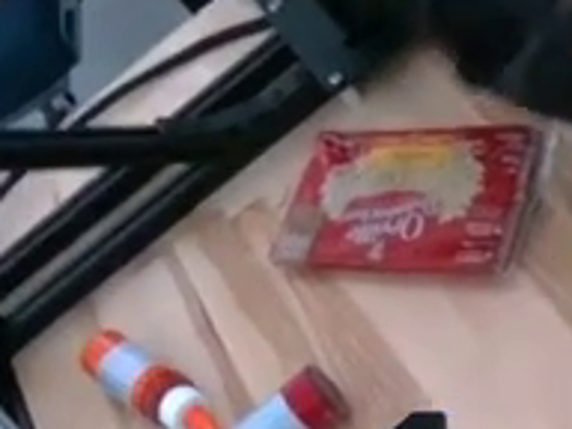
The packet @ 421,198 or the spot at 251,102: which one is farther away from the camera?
spot at 251,102
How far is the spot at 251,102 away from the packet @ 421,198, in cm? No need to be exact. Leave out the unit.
17
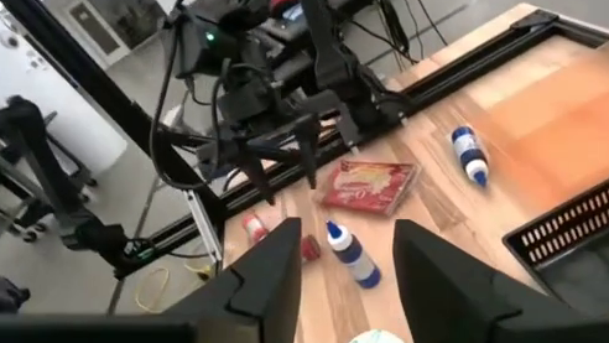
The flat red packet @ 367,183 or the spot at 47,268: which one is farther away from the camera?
spot at 47,268
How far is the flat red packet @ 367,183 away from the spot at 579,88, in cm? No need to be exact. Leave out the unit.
34
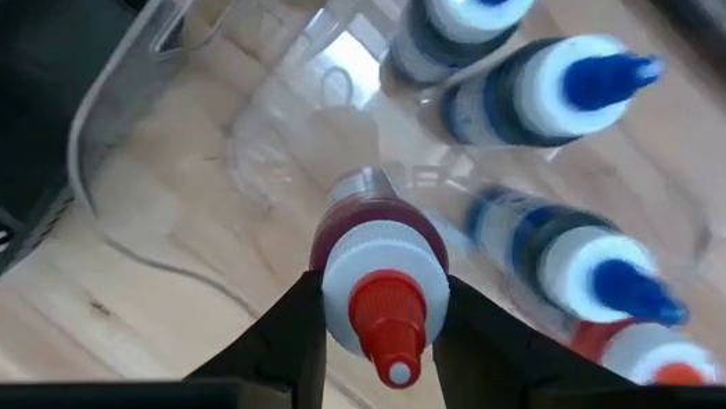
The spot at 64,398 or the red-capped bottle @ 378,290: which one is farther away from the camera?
red-capped bottle @ 378,290
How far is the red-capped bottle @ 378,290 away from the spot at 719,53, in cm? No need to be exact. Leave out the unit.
24
